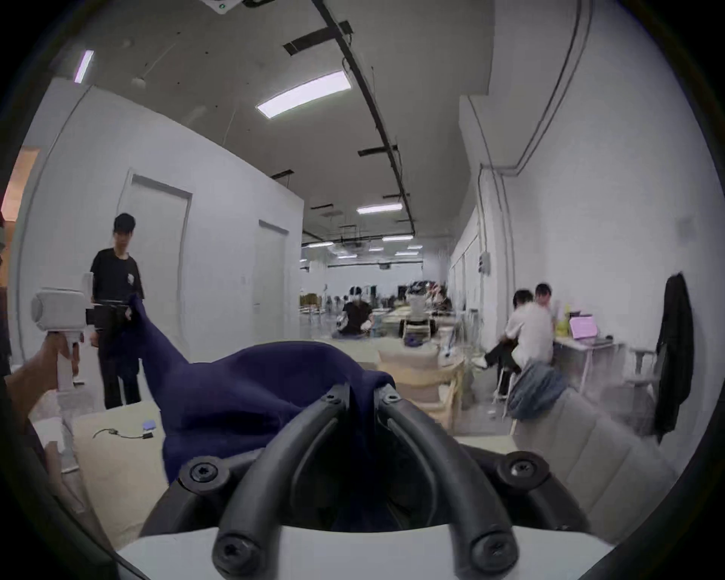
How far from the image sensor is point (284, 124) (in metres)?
3.99

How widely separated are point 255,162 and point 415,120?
190.26 inches

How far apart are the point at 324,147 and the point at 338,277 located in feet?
15.58

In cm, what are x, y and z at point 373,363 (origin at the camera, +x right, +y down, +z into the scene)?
(10.1, 68.4, 193.9)

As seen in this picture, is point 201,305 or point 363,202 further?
point 363,202

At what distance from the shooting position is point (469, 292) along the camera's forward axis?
504.7cm

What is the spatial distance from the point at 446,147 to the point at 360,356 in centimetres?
603.0

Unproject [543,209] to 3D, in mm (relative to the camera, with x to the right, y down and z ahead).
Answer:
(2543, -1150, 2165)

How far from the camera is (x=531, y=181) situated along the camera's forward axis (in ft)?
7.69

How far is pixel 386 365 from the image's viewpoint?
4.080 ft

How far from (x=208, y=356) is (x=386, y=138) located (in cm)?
415.6

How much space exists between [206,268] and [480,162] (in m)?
4.58

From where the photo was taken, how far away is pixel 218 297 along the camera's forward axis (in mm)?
2274

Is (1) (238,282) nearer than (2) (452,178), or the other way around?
(1) (238,282)

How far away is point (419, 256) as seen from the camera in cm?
757.8

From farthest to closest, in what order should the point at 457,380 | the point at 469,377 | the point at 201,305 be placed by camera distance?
the point at 201,305
the point at 469,377
the point at 457,380

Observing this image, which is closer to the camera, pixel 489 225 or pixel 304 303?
pixel 489 225

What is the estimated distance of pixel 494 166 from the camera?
291.2 cm

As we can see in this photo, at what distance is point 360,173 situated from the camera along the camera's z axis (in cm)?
659.0

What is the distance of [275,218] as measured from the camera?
328.5 cm

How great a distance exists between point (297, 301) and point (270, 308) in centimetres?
72.7

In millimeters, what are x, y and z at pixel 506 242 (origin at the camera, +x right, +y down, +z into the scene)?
(2334, -780, 2915)

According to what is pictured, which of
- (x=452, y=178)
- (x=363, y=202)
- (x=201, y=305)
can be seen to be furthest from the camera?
(x=363, y=202)
